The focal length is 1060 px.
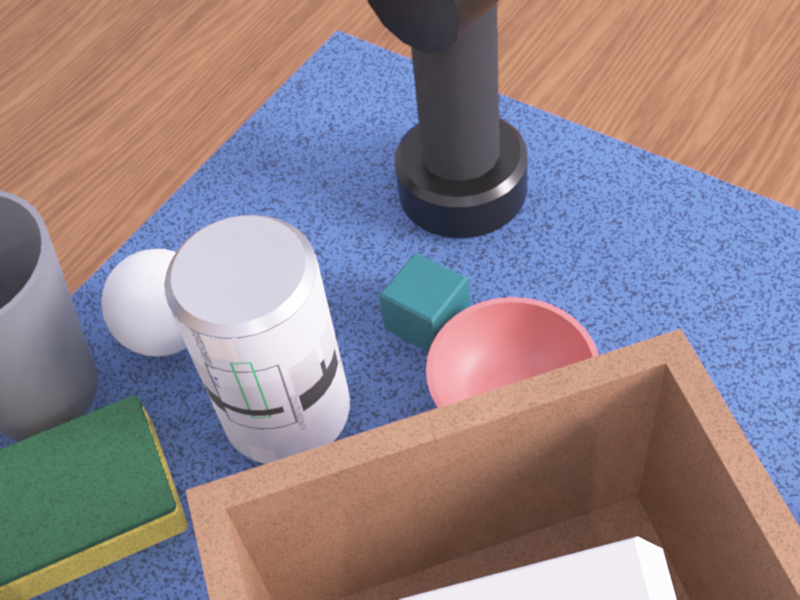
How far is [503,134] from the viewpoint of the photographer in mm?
604

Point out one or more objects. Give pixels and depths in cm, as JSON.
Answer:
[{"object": "ball", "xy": [141, 305], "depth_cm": 53.4}]

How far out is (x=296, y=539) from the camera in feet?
1.393

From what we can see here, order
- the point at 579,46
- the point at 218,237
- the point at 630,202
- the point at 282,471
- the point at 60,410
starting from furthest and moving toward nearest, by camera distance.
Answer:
1. the point at 579,46
2. the point at 630,202
3. the point at 60,410
4. the point at 218,237
5. the point at 282,471

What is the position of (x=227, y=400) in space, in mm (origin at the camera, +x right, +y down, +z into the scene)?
(-78, 46, 482)

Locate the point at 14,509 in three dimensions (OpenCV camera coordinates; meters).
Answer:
(-0.181, 0.098, 0.498)

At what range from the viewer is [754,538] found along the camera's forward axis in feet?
1.227

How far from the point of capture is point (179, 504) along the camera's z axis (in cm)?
51.3

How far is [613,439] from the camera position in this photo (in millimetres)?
445

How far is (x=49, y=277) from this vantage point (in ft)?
1.580

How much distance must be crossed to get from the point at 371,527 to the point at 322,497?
1.66 inches

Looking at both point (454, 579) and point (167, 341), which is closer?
point (454, 579)

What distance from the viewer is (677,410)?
0.411 meters

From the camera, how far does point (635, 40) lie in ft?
5.454

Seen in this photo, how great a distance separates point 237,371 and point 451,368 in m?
0.128

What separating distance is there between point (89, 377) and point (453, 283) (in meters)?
0.195

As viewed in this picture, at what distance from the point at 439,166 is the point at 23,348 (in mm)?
237

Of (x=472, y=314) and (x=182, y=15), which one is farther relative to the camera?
(x=182, y=15)
